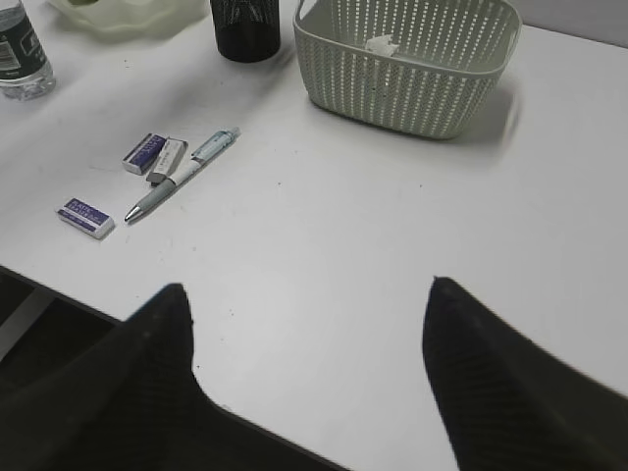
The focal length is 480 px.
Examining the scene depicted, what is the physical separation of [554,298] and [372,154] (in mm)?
205

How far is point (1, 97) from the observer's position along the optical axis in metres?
0.518

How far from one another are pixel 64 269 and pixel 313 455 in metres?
0.241

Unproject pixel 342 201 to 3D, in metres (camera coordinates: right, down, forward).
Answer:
(0.024, -0.014, 0.434)

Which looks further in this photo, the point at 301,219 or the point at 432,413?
the point at 301,219

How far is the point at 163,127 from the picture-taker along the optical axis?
1.618ft

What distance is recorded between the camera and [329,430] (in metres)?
0.314

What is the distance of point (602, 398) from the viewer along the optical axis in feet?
0.233

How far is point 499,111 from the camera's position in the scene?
51.7 cm

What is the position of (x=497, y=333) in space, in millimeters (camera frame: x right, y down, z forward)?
(34, 22, 92)

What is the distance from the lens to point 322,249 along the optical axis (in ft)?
1.316

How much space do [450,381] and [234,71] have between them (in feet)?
1.667

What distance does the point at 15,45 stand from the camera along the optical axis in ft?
1.540

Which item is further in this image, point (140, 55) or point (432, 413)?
point (140, 55)

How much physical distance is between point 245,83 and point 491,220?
30.0cm

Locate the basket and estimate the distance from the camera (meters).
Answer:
(407, 79), 0.429 meters

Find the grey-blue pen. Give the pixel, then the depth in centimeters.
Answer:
(182, 176), 44.2 centimeters

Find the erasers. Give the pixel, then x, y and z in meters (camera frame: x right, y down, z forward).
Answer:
[86, 219], at (-0.192, 0.002, 0.405)

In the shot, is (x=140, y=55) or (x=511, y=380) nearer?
(x=511, y=380)

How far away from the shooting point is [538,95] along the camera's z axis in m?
0.533
